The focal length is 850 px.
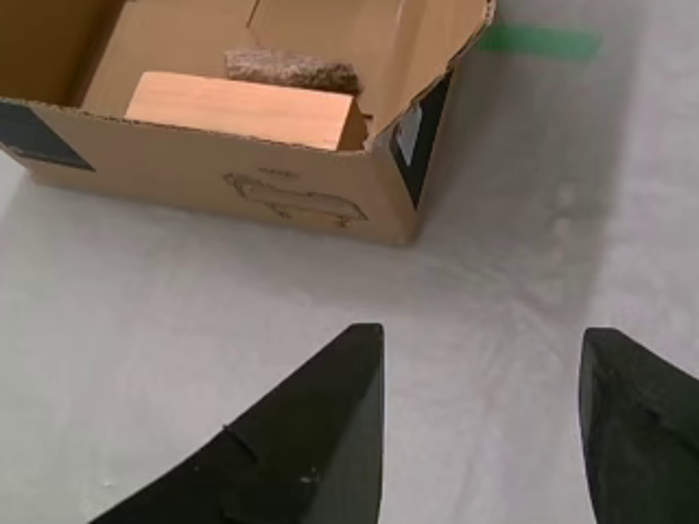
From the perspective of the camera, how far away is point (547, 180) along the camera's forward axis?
1.409 feet

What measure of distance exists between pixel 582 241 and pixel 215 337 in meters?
0.191

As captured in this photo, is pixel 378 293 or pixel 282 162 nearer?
pixel 282 162

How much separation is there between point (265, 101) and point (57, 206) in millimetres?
145

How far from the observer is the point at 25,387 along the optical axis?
1.490 feet

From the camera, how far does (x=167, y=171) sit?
0.418 meters

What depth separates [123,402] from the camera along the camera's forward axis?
0.439m

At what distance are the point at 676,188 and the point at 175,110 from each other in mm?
260

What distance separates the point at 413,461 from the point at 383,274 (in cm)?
9.4

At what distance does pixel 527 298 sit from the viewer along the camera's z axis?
41.0 cm

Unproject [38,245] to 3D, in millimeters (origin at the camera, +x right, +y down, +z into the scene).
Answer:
(-174, -10, 486)

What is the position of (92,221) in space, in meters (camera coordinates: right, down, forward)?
(-0.143, -0.023, 0.484)

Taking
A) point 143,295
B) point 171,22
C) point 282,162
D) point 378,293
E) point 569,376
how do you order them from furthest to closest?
1. point 171,22
2. point 143,295
3. point 378,293
4. point 569,376
5. point 282,162

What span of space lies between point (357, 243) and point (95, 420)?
0.520 ft

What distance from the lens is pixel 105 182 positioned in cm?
46.6

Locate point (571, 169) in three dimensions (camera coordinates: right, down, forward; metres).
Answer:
(0.114, -0.048, 0.429)

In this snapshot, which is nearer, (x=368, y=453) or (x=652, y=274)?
(x=368, y=453)

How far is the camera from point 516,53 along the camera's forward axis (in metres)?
0.462

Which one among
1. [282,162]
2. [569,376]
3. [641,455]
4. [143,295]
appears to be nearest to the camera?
[641,455]

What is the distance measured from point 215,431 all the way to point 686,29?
12.81 inches

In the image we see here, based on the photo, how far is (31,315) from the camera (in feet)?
1.542

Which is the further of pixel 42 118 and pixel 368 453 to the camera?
pixel 42 118

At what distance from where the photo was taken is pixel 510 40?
1.531 feet
